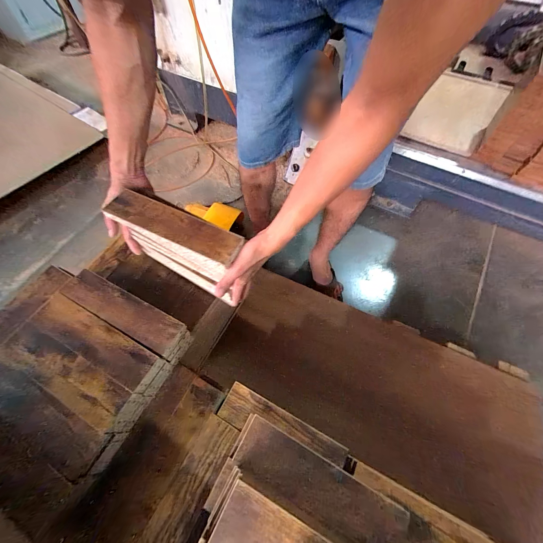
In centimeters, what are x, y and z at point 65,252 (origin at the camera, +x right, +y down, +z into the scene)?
(-82.1, -7.4, 100.9)

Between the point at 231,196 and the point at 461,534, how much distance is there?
1.141 m

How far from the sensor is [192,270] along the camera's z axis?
1.664 feet

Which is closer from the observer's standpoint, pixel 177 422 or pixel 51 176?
pixel 177 422

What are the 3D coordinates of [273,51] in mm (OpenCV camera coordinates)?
(4, -388, 448)

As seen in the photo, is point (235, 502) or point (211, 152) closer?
point (235, 502)

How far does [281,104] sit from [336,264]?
587mm

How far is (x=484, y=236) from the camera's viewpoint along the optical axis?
0.992 metres

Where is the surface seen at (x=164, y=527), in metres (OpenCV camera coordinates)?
(-0.154, 0.366, 0.363)

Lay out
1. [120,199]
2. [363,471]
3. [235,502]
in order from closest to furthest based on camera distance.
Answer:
[235,502]
[363,471]
[120,199]

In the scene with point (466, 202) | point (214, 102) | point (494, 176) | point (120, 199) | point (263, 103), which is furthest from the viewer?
point (214, 102)

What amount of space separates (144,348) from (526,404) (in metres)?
0.907

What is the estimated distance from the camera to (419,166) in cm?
89.0

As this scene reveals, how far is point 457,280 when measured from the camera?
935 millimetres

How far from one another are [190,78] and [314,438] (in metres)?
1.355

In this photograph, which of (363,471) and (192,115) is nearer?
(363,471)

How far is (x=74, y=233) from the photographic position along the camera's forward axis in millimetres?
1109

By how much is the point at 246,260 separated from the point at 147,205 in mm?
207

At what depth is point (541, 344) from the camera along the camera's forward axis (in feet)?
2.720

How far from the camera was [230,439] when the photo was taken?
416mm

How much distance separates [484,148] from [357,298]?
60.7 cm

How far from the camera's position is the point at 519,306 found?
88.9 cm

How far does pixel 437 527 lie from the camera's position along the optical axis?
1.230ft
